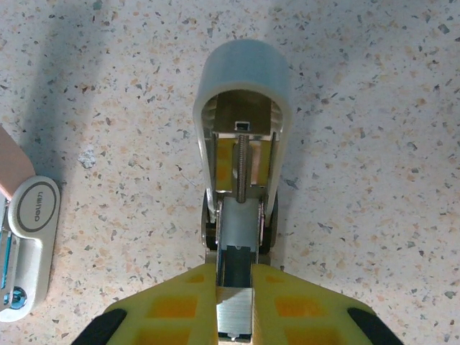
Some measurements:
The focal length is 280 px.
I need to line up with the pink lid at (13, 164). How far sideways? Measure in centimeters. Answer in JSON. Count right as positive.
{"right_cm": -8.2}
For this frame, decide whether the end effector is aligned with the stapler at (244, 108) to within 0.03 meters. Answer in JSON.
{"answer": false}
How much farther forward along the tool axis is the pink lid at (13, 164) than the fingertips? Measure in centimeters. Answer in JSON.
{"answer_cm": 2.5}
